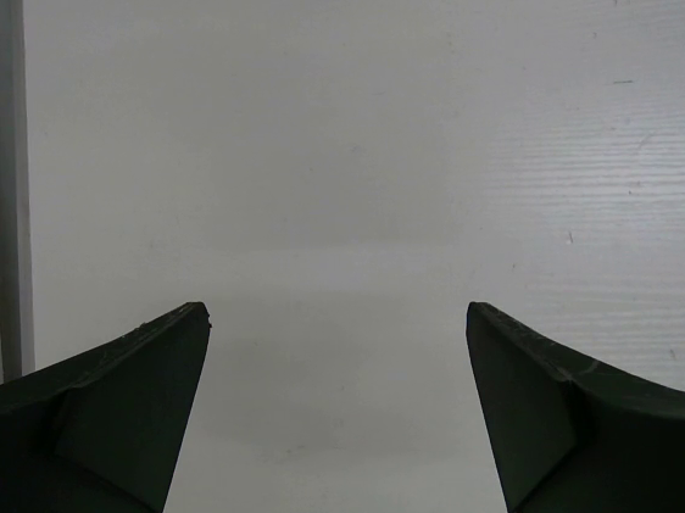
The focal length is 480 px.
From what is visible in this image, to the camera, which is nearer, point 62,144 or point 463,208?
point 463,208

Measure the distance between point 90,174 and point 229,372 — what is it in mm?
170

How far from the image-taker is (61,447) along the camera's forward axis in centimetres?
7.7

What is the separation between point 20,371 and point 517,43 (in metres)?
0.465

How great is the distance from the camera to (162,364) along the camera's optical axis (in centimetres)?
11.7

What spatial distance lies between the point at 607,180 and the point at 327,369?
19.4 centimetres

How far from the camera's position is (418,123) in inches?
11.01

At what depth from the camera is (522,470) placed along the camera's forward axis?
3.97 inches

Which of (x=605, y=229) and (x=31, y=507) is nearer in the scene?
(x=31, y=507)

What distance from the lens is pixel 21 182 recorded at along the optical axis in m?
0.353

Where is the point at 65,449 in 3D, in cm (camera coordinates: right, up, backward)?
(-4.6, -3.2, -7.8)

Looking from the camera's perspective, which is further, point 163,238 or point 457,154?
point 163,238

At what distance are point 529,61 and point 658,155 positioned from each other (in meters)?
0.086

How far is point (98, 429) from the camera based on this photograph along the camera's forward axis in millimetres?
88

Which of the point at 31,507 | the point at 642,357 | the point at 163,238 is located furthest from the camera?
the point at 163,238

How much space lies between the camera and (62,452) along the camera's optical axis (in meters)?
0.078

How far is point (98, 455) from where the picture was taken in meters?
0.088

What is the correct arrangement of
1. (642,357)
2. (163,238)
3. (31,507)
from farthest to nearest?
(163,238), (642,357), (31,507)

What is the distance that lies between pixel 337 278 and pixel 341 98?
0.110 m

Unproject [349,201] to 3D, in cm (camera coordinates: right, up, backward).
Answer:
(0.4, 3.3, -29.1)

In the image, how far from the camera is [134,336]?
114mm

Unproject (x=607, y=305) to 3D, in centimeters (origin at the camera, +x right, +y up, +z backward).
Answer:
(14.4, -2.7, -25.5)

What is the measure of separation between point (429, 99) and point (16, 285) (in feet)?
1.258
